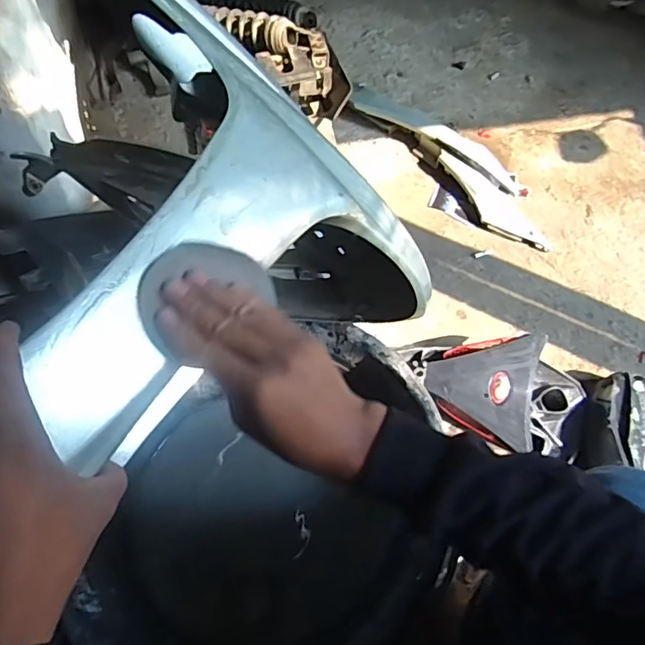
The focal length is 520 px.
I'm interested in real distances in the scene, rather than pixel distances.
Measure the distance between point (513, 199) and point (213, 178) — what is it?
996 mm

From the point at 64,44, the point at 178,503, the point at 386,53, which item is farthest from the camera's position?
the point at 386,53

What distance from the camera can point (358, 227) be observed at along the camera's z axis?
483mm

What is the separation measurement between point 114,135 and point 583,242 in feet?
3.668

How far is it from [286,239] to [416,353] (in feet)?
1.779

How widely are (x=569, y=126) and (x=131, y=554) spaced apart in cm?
139.3

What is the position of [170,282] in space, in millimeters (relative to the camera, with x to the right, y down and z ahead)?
(-98, -26, 338)

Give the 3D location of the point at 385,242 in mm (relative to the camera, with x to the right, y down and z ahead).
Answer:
(62, -78, 514)

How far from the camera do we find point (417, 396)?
674mm

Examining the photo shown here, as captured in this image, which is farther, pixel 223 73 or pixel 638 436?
pixel 638 436

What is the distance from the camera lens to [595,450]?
0.857 m

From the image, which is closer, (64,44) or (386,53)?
(64,44)

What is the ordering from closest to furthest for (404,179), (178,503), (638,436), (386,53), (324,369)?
(324,369) < (178,503) < (638,436) < (404,179) < (386,53)

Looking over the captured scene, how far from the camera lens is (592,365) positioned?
3.290 feet

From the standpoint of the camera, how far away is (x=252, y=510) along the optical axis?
76.7 centimetres

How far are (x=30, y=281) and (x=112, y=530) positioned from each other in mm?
331

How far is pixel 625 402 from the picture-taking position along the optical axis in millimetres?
881

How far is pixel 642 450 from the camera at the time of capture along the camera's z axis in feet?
2.724

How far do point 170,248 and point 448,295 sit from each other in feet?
2.642

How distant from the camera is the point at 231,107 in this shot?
41.1cm

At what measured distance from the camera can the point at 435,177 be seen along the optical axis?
1.257m

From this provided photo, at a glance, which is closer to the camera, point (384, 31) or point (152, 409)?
point (152, 409)

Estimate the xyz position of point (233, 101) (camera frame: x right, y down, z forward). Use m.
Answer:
(-0.070, -0.174, 0.413)
